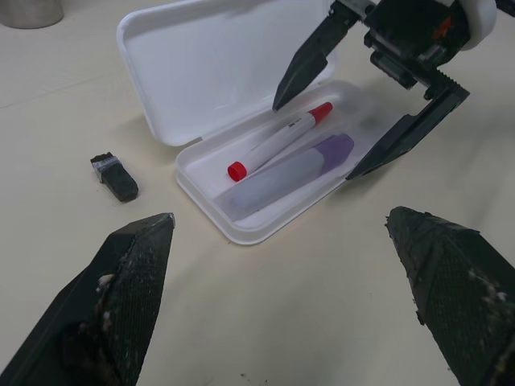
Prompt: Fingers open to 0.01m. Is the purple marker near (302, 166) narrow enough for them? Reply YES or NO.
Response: NO

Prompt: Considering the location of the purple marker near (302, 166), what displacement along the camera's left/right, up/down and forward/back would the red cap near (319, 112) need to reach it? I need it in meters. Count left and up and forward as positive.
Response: [0.02, -0.05, -0.06]

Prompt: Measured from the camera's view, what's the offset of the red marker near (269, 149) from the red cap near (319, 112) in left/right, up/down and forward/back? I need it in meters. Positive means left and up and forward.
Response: [0.05, -0.04, -0.03]

